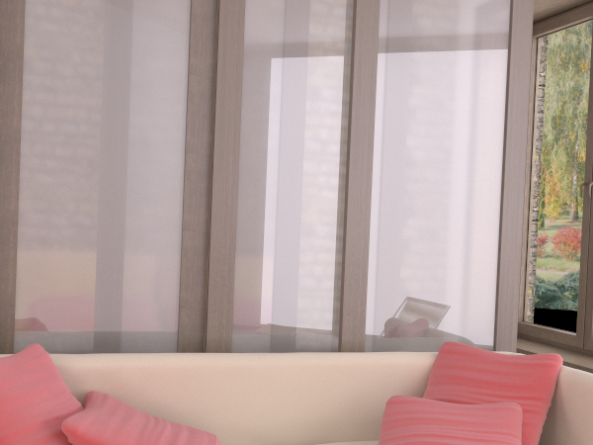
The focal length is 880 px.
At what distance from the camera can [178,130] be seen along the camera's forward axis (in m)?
3.40

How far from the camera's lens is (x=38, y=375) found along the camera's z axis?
2.74m

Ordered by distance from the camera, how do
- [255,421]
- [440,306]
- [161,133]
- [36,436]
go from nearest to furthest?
[36,436], [255,421], [161,133], [440,306]

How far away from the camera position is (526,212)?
248 inches

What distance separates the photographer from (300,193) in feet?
11.5

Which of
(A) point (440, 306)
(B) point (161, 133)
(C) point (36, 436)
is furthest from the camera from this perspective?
(A) point (440, 306)

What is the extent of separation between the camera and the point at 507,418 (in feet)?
9.53

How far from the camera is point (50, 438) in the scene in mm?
2535

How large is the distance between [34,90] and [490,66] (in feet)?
6.01

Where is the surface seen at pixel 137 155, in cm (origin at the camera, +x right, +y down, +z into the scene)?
(-60, -25, 336)

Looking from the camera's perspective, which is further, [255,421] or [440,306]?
[440,306]

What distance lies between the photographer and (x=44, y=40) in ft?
10.7

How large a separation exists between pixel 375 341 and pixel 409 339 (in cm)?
15

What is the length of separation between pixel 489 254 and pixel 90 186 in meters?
1.66

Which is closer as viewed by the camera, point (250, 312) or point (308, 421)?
point (308, 421)

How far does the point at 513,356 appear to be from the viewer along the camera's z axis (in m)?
3.19

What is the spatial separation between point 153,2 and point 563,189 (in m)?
3.48

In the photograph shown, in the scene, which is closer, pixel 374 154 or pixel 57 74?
pixel 57 74

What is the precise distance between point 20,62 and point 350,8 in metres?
1.29

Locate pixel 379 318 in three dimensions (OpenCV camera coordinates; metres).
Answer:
(0.34, 0.39, 3.55)

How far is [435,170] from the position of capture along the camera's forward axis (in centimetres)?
361

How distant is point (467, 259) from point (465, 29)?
37.7 inches

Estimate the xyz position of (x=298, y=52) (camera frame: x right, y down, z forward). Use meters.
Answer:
(0.01, -0.67, 3.49)
